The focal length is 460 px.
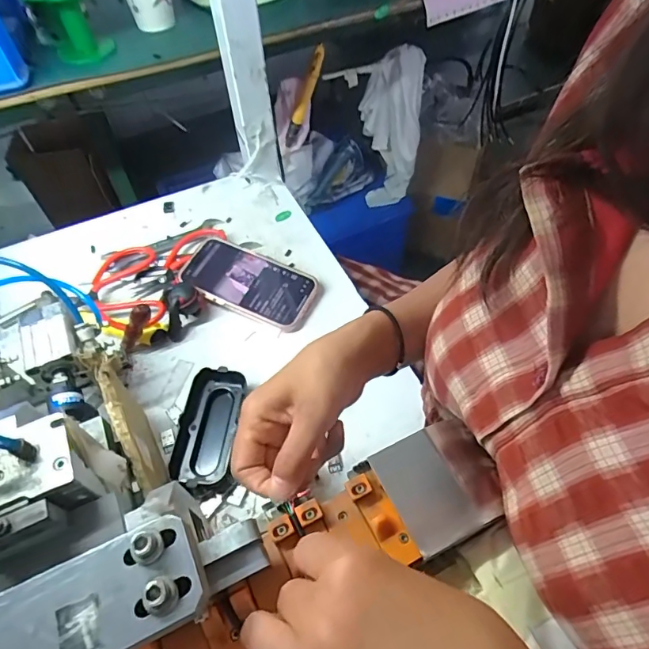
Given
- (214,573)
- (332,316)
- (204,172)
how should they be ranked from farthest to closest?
(204,172) > (332,316) > (214,573)

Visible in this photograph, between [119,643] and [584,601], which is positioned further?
[584,601]

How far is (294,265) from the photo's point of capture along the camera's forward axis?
1.806ft

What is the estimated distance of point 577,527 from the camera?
205mm

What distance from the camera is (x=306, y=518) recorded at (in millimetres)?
264

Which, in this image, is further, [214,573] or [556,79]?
[556,79]

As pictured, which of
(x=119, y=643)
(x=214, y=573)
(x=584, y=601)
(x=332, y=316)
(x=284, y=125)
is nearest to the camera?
(x=119, y=643)

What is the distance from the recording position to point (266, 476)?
28.9cm

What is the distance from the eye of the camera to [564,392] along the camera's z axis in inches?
8.58

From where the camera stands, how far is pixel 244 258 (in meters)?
0.538

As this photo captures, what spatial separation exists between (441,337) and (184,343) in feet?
0.995

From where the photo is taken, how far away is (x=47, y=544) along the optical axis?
0.781ft

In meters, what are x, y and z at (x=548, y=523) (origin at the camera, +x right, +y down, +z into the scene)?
(0.105, 0.093, 0.217)

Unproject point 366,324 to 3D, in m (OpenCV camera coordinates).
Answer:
(0.030, 0.000, 0.330)

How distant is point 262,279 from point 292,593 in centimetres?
36.8

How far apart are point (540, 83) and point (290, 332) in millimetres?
1541

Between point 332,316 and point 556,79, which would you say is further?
point 556,79

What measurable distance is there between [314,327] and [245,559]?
0.299m

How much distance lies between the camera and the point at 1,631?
0.176 meters

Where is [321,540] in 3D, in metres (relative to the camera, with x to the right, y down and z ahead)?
(-0.001, 0.097, 0.207)

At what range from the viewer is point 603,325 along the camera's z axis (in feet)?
0.737

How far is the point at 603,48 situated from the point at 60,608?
357 mm

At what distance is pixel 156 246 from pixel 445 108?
93.2 cm
